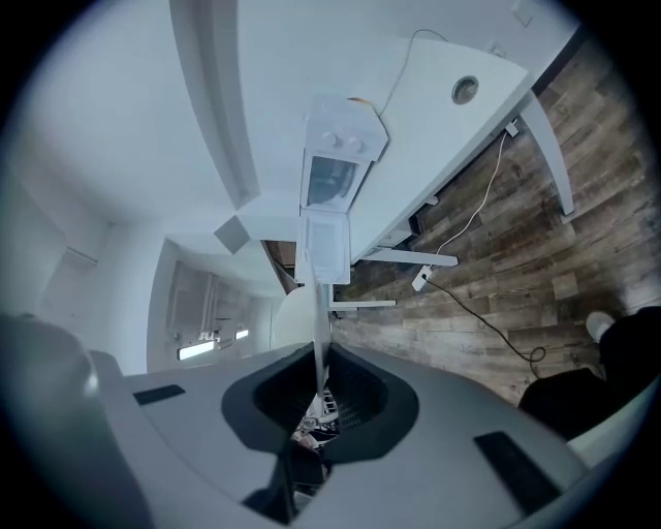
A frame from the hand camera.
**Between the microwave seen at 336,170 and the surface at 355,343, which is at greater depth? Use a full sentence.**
Comparing how far the microwave seen at 336,170 and the surface at 355,343 are from the camera, the farther is the surface at 355,343.

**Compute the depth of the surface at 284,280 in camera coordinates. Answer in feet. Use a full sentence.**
The estimated depth of the surface at 284,280 from the camera is 11.9 ft.

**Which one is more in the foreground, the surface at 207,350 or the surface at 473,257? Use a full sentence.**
When the surface at 207,350 and the surface at 473,257 are compared by distance to the camera, the closer is the surface at 473,257.

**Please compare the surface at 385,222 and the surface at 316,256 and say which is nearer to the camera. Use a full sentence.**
The nearer to the camera, of the surface at 385,222 and the surface at 316,256, is the surface at 385,222.

